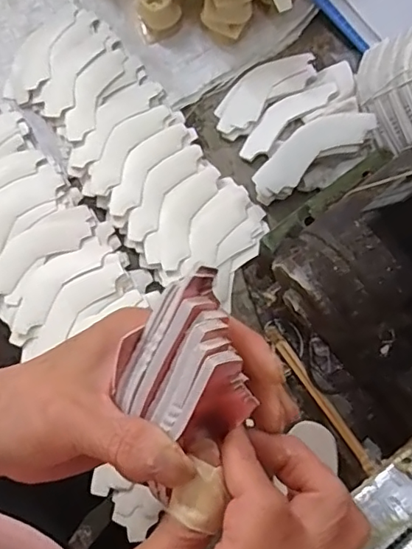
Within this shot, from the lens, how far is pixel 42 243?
53.5 cm

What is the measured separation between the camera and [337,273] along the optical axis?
1.186 feet

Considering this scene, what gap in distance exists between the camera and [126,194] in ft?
1.78

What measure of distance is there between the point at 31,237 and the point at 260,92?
0.28 meters

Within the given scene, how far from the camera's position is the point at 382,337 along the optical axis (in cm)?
43.8

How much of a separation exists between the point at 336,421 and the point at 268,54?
400mm

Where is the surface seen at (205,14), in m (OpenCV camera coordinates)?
(0.000, -0.276, 0.573)

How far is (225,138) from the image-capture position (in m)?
0.56

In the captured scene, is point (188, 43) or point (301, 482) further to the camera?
point (188, 43)

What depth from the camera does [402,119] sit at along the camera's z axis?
1.621 feet

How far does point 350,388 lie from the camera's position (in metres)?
0.49

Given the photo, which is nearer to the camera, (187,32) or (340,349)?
(340,349)

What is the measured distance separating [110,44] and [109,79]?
43 mm

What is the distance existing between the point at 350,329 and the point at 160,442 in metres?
0.23

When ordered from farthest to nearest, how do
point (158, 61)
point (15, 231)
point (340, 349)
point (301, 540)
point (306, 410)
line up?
point (158, 61) > point (15, 231) > point (306, 410) > point (340, 349) > point (301, 540)

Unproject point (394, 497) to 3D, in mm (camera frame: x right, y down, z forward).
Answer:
(102, 120, 278)

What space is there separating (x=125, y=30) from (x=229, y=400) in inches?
20.42

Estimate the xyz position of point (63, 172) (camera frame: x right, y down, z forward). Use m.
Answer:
(-0.145, -0.104, 0.562)

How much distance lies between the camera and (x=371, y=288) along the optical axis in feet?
1.18

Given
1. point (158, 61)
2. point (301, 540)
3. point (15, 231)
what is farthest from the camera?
point (158, 61)

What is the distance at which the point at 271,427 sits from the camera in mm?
215

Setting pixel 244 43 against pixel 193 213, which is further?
pixel 244 43

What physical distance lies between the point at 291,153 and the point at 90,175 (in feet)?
0.66
